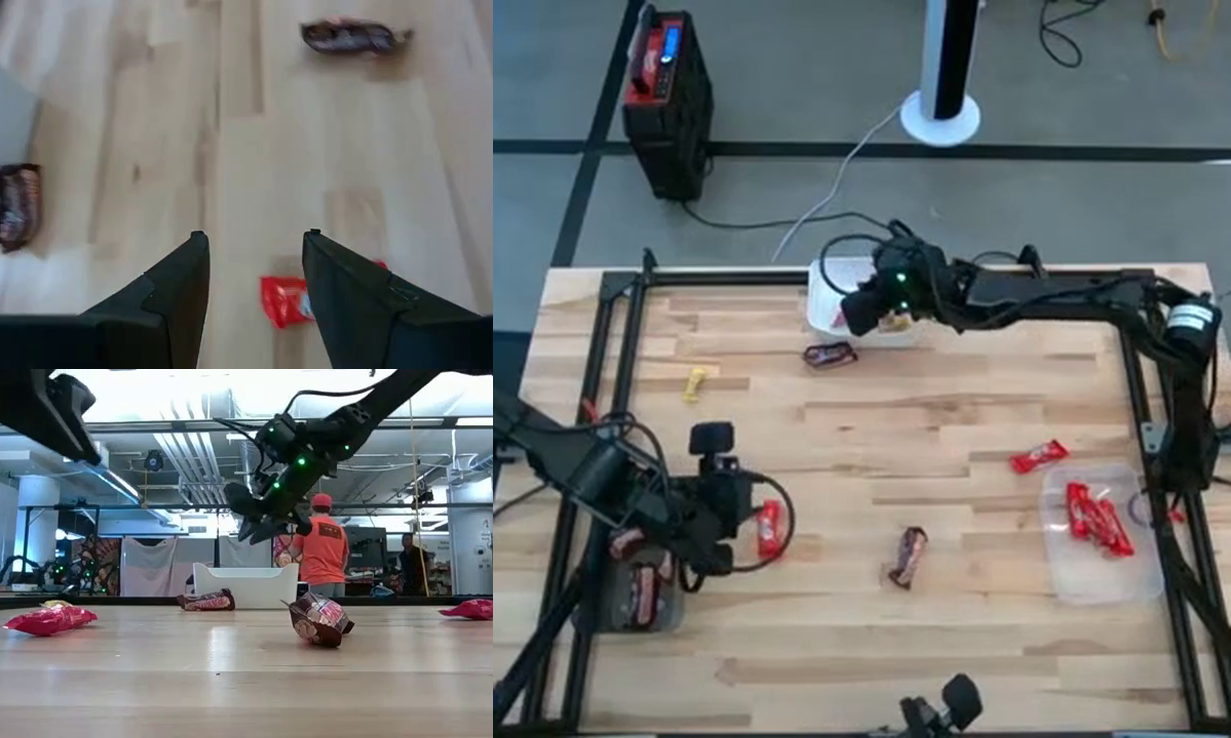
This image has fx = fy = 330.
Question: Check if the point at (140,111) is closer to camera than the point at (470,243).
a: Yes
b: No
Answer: b

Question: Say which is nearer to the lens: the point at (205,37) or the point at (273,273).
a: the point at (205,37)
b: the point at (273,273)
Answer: b

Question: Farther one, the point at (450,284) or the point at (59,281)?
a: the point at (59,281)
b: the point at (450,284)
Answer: a

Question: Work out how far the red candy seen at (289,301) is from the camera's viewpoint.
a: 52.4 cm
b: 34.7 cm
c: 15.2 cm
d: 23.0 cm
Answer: d

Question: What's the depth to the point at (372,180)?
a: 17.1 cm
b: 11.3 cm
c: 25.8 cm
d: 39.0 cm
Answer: c

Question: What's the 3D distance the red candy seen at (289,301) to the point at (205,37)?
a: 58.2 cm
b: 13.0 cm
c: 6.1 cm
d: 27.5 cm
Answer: d

